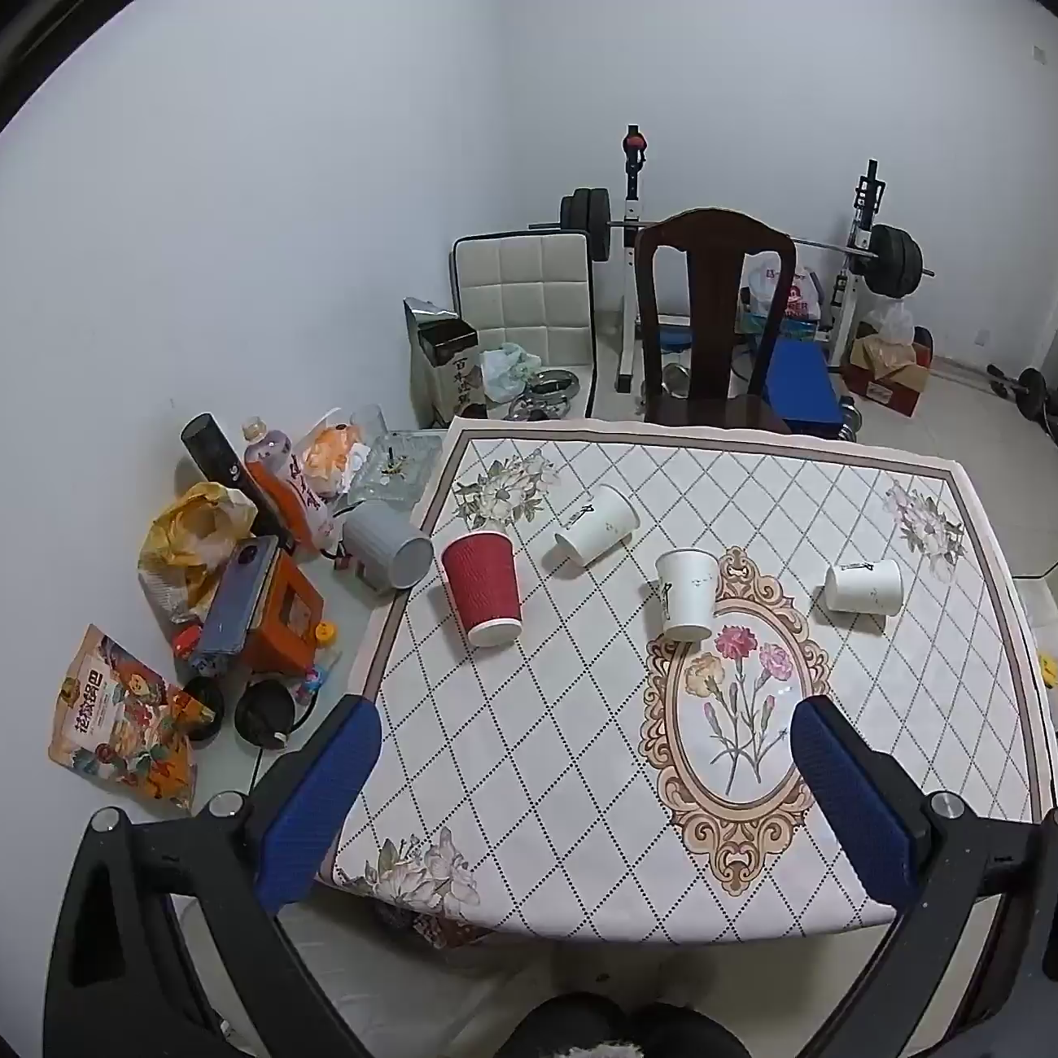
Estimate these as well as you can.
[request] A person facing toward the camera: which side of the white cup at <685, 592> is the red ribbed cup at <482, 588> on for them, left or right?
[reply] right
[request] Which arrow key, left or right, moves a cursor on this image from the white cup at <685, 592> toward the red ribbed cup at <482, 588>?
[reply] left
